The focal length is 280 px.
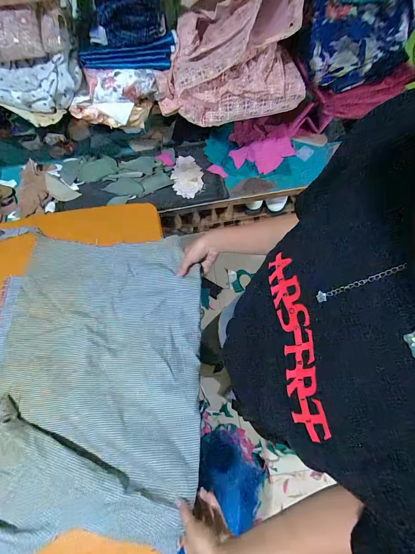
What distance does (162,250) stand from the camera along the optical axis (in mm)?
638

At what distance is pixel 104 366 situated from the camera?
0.596m

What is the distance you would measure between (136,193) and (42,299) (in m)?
0.410

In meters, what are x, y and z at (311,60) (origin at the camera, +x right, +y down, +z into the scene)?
(0.224, -0.469, 0.597)

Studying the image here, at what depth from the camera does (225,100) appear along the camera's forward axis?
23.94 inches

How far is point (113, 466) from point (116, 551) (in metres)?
0.131

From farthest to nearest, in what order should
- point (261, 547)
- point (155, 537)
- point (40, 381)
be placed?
point (40, 381)
point (155, 537)
point (261, 547)

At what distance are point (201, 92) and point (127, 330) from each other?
1.797 ft

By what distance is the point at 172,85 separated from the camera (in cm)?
59.4

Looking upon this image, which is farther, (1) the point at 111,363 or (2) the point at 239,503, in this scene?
(2) the point at 239,503

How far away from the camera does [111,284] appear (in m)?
0.642

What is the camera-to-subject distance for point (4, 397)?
0.562m

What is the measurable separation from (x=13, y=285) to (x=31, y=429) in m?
0.322

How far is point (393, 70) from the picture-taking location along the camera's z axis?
23.66 inches

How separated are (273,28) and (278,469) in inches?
54.64

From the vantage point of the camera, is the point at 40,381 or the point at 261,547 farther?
the point at 40,381

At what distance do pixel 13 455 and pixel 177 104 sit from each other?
789 millimetres

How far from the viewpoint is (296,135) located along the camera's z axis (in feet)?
3.022

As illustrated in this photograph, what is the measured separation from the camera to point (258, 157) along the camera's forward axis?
895 millimetres

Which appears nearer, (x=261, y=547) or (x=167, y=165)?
(x=261, y=547)

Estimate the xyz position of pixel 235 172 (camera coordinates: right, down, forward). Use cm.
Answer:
(9.0, -33.9, 89.5)

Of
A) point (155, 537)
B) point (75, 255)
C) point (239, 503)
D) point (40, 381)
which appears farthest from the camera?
point (239, 503)

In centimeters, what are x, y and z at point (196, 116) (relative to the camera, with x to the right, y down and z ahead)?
(-2.6, -36.4, 62.4)
